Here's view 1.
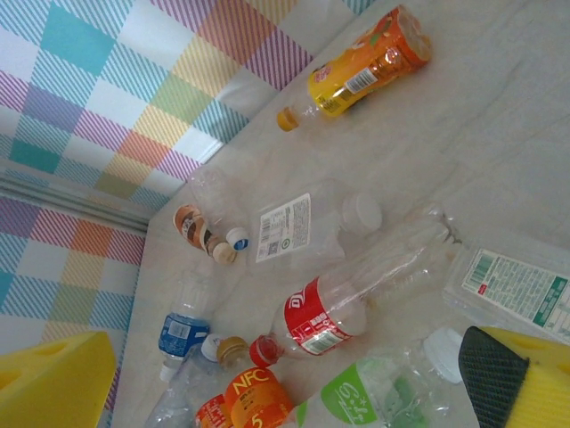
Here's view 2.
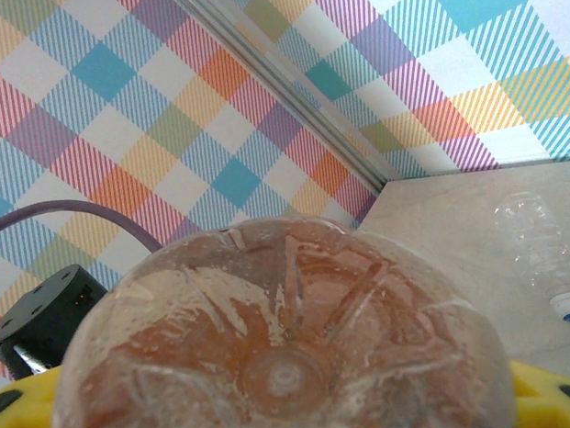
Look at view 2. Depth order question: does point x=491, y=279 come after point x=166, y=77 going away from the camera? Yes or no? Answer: no
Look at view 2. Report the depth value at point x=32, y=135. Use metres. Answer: 0.666 m
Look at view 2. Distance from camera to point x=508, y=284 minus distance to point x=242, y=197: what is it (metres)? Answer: -0.340 m
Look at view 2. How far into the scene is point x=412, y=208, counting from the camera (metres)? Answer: 0.767 m
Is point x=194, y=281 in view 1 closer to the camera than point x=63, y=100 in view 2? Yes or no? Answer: yes
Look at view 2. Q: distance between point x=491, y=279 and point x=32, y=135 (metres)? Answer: 0.821 m
